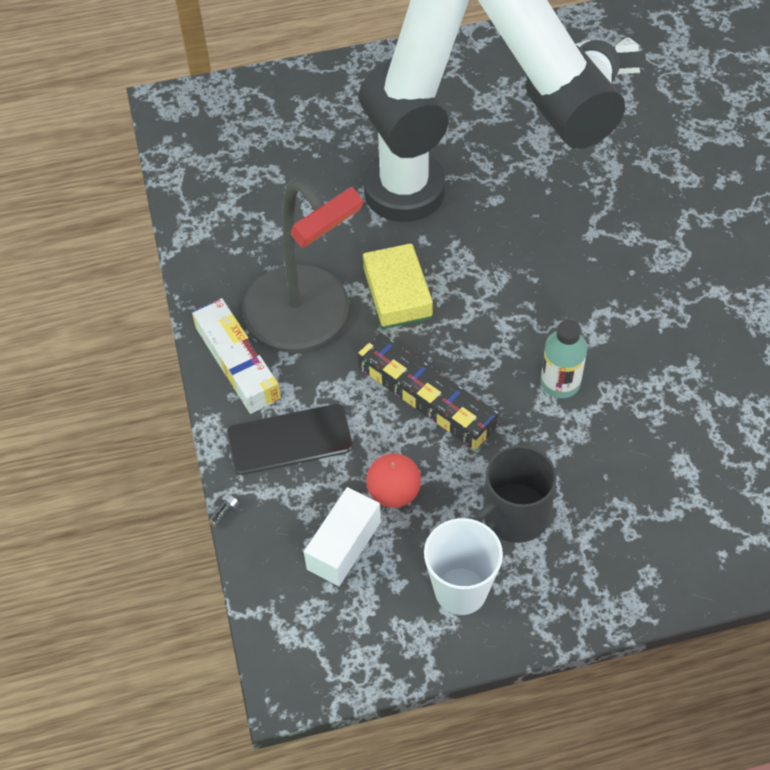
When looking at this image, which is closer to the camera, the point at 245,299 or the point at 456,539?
the point at 456,539

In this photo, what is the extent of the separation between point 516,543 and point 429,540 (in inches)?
6.13

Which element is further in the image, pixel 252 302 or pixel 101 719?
pixel 101 719

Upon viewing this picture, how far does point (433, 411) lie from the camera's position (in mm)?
1596

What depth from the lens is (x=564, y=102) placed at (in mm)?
1558

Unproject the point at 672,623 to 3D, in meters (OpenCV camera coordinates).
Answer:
(0.340, 0.281, 1.448)

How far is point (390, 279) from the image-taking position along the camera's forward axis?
1.706m

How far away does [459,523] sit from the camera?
56.01 inches

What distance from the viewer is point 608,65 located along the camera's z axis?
1671mm

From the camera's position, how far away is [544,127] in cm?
192.1

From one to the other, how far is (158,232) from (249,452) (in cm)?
42.1

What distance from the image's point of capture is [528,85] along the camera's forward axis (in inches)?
63.54

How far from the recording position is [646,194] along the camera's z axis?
1.835 meters

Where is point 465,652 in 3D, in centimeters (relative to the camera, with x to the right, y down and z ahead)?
(9.4, 31.3, 143.4)

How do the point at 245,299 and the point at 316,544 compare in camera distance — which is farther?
the point at 245,299

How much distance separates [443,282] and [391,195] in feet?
0.519

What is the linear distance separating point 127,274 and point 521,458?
159.0cm
